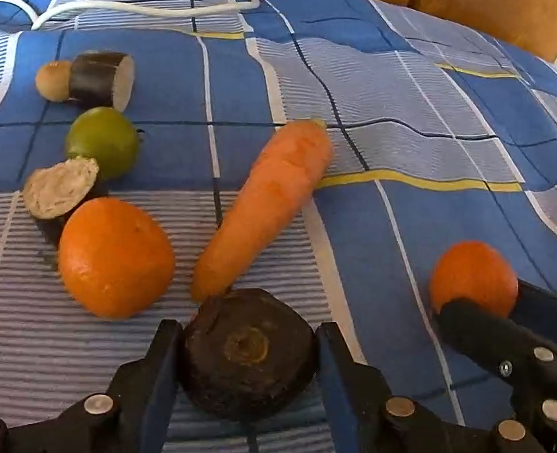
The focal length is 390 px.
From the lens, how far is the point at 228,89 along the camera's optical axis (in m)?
0.220

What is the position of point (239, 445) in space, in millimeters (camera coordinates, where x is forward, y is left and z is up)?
(105, 11, -67)

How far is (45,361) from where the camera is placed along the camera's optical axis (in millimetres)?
105

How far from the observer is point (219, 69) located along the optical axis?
0.759ft

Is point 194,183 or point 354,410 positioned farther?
point 194,183

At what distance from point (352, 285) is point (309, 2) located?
30.4 centimetres

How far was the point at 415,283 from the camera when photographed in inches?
6.28

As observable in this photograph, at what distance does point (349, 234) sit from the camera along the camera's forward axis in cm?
17.0

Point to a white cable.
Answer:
(157,7)

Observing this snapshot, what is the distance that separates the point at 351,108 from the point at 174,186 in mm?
128

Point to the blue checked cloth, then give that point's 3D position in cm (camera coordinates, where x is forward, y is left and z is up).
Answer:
[440,143], at (23.6, -10.7, 5.4)

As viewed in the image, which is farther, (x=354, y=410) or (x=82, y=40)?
(x=82, y=40)

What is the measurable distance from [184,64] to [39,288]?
0.167m

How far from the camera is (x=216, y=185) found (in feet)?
0.567

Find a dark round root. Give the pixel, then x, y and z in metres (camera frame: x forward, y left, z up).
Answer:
[248, 370], at (0.100, 0.008, -0.039)

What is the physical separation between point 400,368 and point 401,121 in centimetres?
16.5

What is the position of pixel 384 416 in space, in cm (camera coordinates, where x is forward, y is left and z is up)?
(7.4, -2.4, -4.1)

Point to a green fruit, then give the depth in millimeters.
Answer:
(103, 143), 144 millimeters

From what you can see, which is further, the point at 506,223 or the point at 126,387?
the point at 506,223

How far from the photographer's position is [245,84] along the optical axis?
0.227 meters

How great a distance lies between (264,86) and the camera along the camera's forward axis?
230 millimetres

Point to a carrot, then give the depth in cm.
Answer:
(264, 206), 14.3 cm
